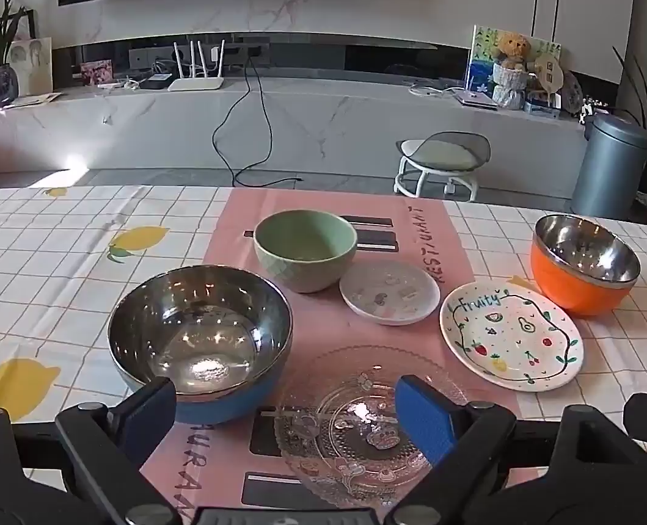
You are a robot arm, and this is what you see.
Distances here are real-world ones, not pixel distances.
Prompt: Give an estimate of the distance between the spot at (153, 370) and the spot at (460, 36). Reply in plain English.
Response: Around 6 feet.

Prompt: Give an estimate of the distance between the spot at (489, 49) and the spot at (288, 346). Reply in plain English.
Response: Around 5 feet.

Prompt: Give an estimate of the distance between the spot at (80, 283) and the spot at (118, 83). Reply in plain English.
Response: Around 5 feet.

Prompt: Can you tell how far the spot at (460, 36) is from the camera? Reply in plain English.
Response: It's 5 feet away.

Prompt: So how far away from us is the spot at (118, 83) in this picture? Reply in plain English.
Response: The camera is 5 feet from the spot at (118, 83).

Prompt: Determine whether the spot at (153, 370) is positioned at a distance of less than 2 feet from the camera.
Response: yes

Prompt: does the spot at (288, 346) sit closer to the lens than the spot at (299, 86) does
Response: yes

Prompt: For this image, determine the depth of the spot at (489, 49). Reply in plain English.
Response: I'd estimate 5 feet.

